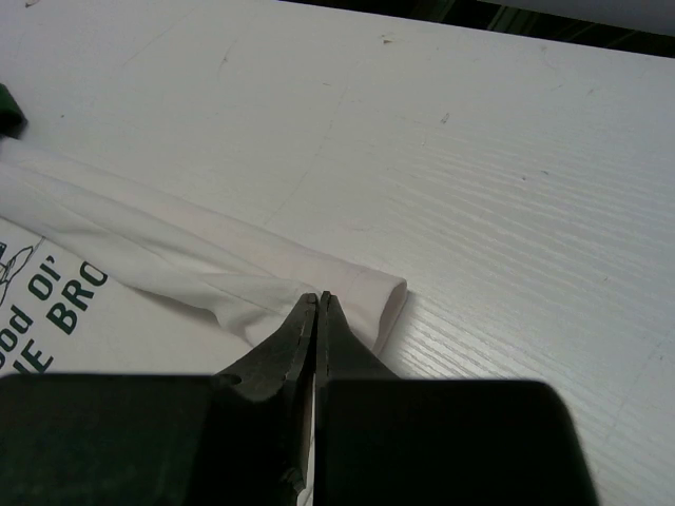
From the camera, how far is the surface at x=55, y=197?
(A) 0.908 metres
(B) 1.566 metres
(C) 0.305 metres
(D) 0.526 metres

C

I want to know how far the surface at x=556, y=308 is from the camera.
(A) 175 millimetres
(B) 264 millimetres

A

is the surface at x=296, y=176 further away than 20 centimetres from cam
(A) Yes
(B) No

A

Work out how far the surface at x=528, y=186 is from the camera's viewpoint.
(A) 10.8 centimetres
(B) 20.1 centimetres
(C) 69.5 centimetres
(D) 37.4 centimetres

B

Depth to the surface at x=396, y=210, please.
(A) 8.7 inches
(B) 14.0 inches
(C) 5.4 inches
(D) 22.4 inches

A

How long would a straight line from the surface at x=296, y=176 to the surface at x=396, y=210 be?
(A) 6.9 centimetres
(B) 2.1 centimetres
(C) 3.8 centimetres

A

